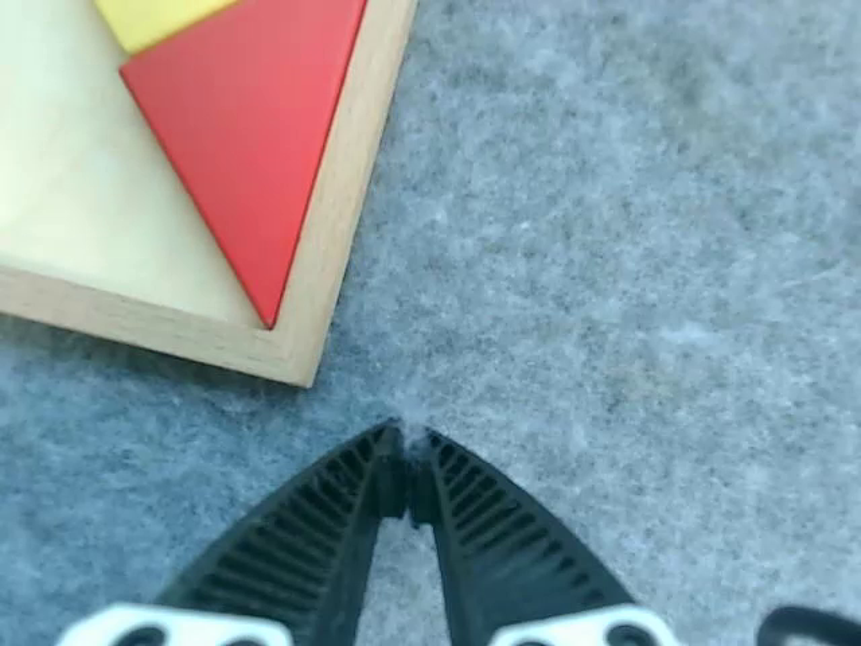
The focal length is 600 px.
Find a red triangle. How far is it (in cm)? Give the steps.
Position in the image: (237, 94)
Edge pixels: (145, 114), (318, 164)
Size in the image = √((318 - 145)² + (164 - 114)²) = 180 px
Physical size ≈ 3.9 cm
Depth = focal length · physical size / size in the image = 600 · 3.9 / 180 = 13.0 cm
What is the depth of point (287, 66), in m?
0.135
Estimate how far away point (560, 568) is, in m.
0.088
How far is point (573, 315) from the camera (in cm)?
14.0
